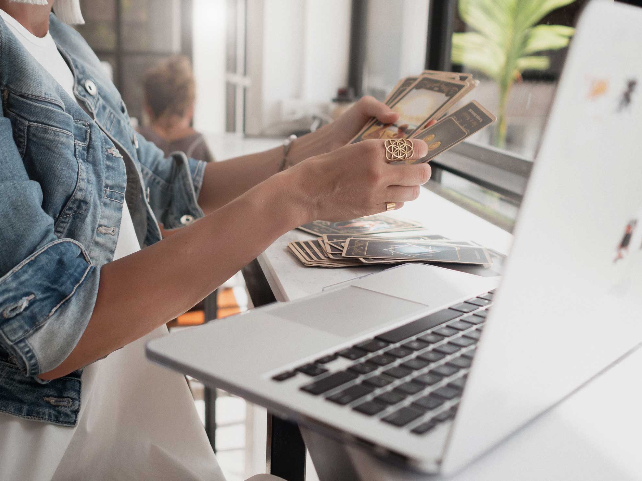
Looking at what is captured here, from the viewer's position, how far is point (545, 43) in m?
1.46

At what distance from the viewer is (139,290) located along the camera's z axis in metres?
0.63

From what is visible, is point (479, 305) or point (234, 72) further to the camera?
point (234, 72)

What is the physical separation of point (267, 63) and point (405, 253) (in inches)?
89.6

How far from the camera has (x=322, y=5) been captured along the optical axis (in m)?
2.85

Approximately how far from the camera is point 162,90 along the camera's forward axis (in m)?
3.02

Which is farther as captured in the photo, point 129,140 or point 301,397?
point 129,140

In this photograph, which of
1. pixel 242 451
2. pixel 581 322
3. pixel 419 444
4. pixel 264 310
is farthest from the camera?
pixel 242 451

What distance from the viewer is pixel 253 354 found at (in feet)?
1.51

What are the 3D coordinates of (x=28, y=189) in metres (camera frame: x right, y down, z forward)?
(-0.30, -0.05, 0.60)

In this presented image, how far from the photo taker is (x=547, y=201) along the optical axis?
29 cm

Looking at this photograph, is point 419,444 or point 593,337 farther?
point 593,337

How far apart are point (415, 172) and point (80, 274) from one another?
0.39m

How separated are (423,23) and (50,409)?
1970mm

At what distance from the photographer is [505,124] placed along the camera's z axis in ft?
5.39

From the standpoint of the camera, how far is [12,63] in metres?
0.64

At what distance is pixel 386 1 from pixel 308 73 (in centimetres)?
53

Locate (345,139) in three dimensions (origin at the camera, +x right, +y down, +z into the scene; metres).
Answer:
(0.05, -0.20, 1.13)

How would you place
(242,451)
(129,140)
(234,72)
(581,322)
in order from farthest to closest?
(234,72) → (242,451) → (129,140) → (581,322)

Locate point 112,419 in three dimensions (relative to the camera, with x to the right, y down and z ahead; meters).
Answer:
(-0.29, 0.25, 0.79)

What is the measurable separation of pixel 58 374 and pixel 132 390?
7.1 inches

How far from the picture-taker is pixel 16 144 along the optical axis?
2.14 feet

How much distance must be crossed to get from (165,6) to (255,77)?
6.69 ft
